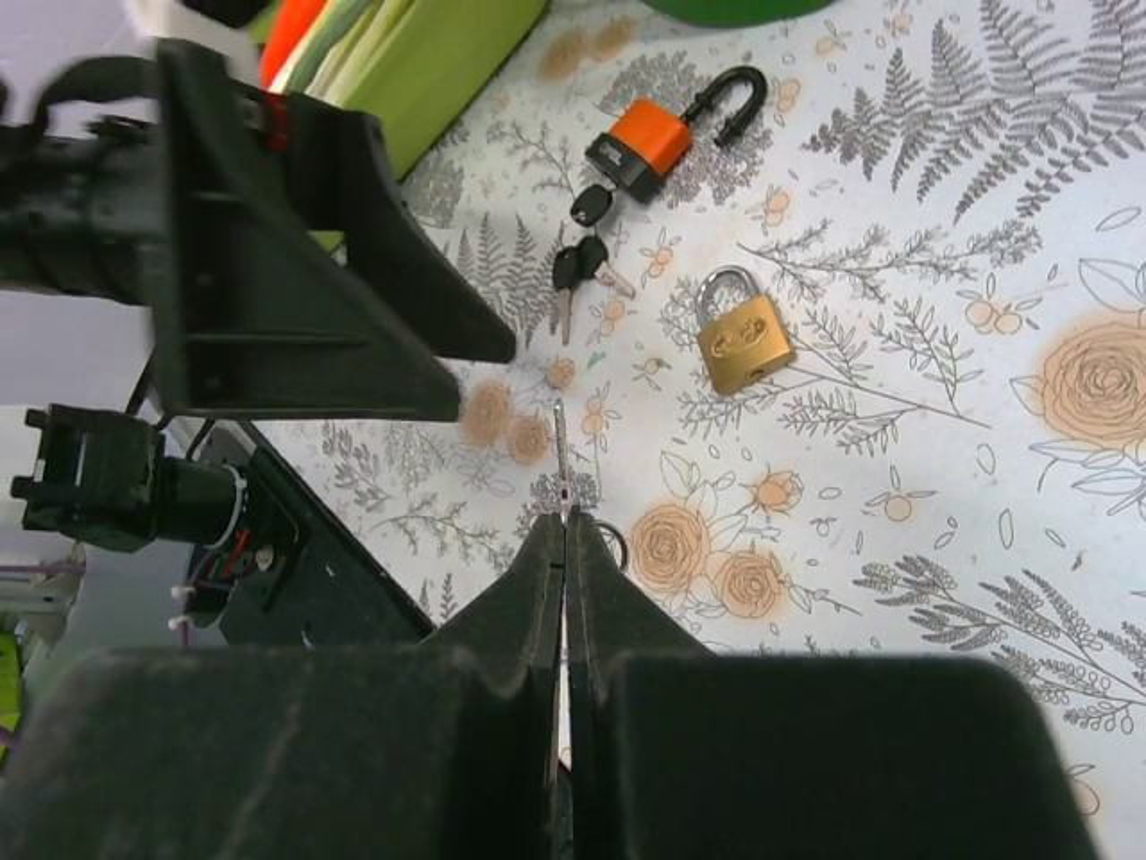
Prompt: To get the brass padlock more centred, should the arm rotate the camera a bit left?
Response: no

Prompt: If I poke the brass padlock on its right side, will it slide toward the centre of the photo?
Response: yes

